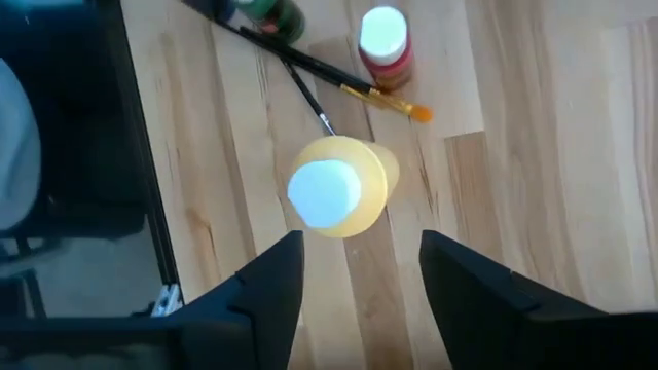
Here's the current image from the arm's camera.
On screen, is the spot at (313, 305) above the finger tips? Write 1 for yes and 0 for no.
0
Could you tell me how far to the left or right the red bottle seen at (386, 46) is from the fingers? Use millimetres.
17 to the right
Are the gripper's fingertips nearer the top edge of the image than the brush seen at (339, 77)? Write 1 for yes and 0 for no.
0
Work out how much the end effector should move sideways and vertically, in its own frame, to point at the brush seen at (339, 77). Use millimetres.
8 to the left / 42 up
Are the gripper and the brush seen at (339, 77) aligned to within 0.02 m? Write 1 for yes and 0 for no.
0
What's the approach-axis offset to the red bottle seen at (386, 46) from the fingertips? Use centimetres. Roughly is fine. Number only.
11
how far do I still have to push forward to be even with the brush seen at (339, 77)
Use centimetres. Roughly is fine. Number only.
21
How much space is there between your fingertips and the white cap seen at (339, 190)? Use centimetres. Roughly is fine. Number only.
3
